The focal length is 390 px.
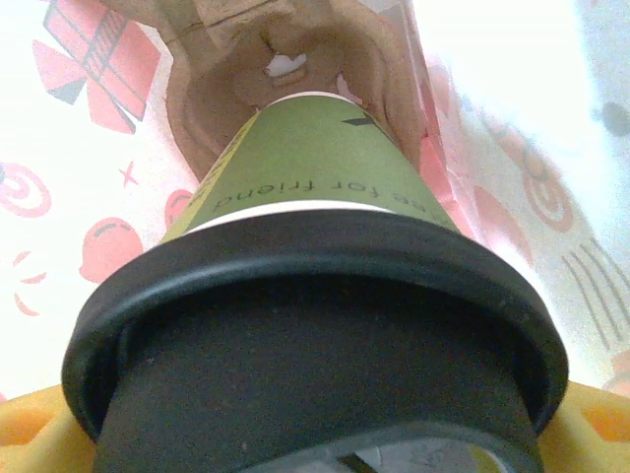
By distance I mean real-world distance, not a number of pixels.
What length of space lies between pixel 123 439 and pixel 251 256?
0.100 feet

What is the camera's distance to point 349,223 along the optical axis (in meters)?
0.056

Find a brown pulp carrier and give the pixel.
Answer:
(221,94)

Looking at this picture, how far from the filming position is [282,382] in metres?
0.048

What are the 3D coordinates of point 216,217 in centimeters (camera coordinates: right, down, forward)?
(-1.7, -0.4, 6.8)

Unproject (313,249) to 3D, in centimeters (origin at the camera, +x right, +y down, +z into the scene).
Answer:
(0.0, 0.1, 5.2)

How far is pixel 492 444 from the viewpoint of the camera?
5.2 cm

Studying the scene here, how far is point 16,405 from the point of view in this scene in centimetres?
6.9

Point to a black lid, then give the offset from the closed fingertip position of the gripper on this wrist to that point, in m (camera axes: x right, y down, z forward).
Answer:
[315,326], offset (-0.001, -0.024, -0.041)

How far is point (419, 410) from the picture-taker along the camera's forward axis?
48 millimetres

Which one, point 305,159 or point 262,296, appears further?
point 305,159

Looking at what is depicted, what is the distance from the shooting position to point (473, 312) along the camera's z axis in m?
0.063

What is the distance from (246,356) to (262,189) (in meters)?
0.032

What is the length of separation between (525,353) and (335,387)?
3.8cm

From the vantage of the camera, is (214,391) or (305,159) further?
(305,159)

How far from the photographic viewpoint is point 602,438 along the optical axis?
61 mm

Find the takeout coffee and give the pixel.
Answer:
(306, 172)

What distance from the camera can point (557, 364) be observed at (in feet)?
0.202

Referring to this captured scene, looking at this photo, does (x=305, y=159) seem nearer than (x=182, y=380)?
No
